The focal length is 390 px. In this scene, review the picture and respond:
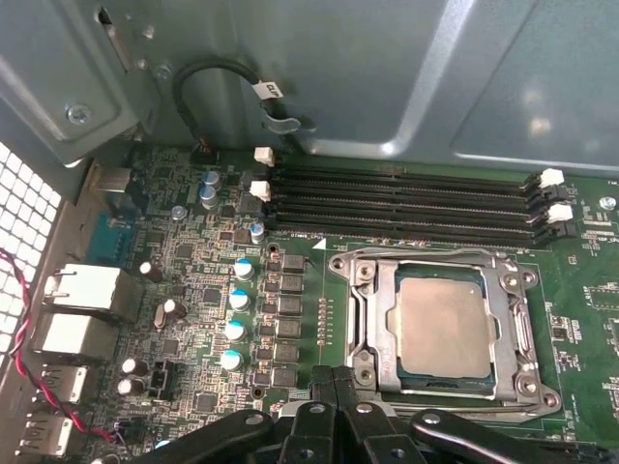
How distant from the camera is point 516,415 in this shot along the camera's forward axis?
161 millimetres

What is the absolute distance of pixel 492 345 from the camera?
0.167m

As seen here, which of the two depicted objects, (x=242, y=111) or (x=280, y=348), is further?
(x=242, y=111)

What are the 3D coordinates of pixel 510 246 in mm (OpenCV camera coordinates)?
(103, 5, 193)

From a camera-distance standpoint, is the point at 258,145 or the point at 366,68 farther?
the point at 258,145

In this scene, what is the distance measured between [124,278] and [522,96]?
0.187 m

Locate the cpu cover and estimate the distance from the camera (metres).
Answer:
[511, 324], 0.172 metres

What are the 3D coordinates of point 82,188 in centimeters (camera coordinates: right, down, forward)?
(-9.7, -2.1, 16.5)

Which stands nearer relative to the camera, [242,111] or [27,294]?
[27,294]

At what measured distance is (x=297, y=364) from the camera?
168 millimetres

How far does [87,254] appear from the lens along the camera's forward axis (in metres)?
0.171

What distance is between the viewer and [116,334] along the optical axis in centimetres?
16.6

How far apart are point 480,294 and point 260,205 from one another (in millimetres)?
109

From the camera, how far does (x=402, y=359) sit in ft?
0.535

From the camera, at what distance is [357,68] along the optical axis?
16.3cm

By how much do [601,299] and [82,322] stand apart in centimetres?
23.2

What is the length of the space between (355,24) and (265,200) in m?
0.084

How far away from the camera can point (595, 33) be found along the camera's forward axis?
0.138 m
